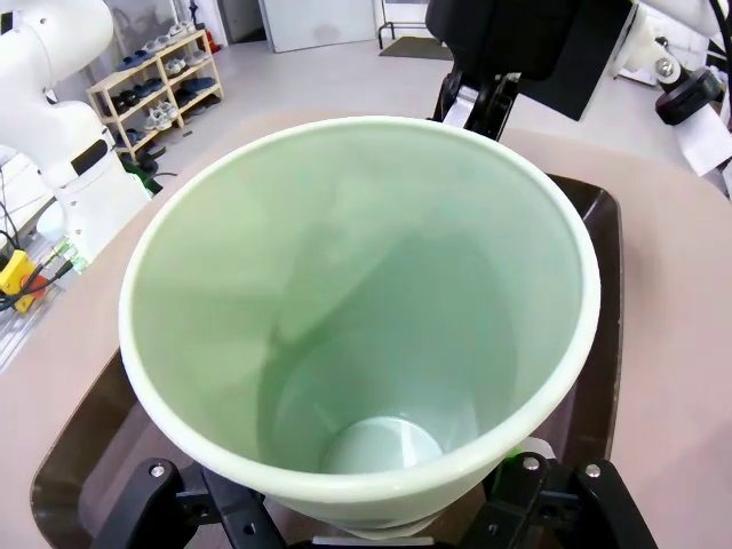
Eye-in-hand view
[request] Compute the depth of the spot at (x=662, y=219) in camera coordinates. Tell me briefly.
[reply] In camera coordinates, the spot at (x=662, y=219) has a depth of 299 mm.
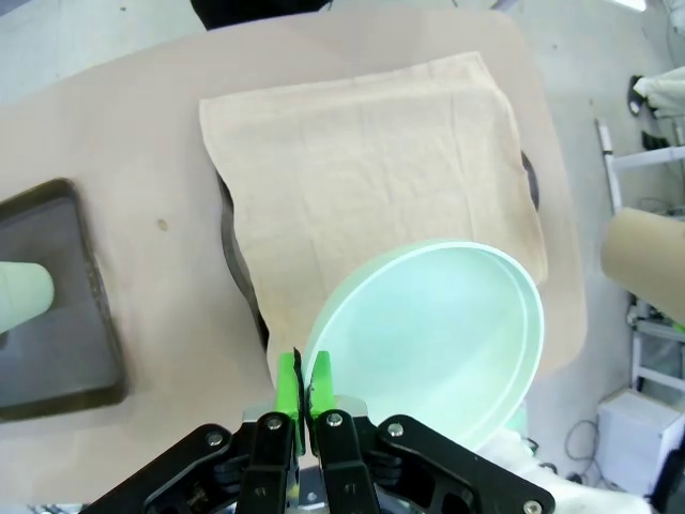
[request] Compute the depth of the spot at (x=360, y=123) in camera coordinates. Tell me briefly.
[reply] In camera coordinates, the spot at (x=360, y=123) has a depth of 457 mm.
